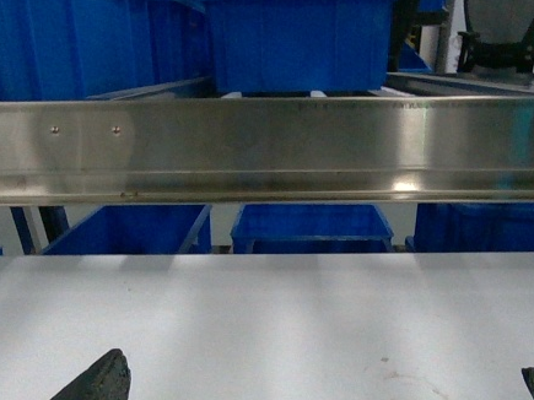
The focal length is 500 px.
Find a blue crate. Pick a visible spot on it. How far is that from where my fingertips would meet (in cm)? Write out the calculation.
Where the fingertips would meet: pixel (338, 368), depth: about 10.0 cm
Blue crate: pixel (297, 220), depth: about 154.1 cm
Forward = object depth - fingertip depth = 154.1 - 10.0 = 144.1 cm
Right of the fingertips: about -0.1 cm
Down from the fingertips: about -13.5 cm
Distance = sqrt(forward^2 + right^2 + down^2) = sqrt(144.1^2 + (-0.1)^2 + (-13.5)^2) = 144.7 cm
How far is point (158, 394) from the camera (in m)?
0.378
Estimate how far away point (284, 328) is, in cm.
44.8
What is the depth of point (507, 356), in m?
0.414
